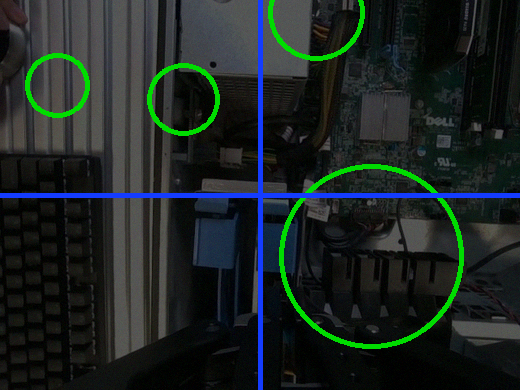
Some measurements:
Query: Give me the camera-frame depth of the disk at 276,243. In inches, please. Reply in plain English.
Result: 6.7 inches, roughly.
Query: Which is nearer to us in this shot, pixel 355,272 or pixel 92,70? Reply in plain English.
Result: Closer: pixel 355,272
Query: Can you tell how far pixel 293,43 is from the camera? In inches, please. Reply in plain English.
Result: The camera is 6.0 inches from pixel 293,43.
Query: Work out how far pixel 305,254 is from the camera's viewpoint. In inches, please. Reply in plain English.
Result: 12.5 inches from the camera.
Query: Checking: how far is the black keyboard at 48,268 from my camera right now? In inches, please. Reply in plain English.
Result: Estimated at 11.9 inches.
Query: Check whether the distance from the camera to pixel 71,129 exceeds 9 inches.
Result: yes
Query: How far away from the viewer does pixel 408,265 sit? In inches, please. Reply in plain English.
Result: The depth is 9.2 inches.
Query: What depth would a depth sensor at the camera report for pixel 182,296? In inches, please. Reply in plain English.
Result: About 8.1 inches from the camera.
